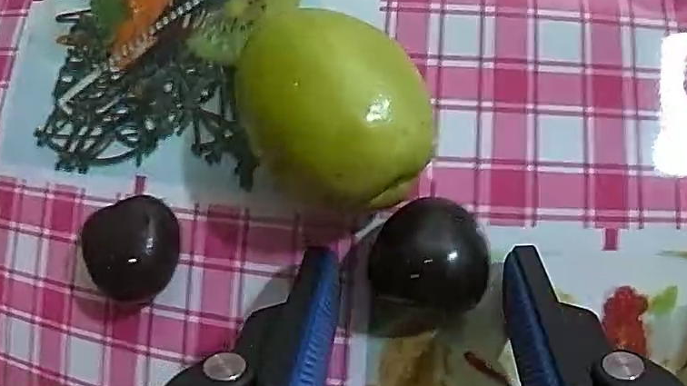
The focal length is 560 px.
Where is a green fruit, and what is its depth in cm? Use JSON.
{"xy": [334, 107], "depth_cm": 10.7}
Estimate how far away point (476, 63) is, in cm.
14.5
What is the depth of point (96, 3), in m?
0.156
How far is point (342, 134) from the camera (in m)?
0.107
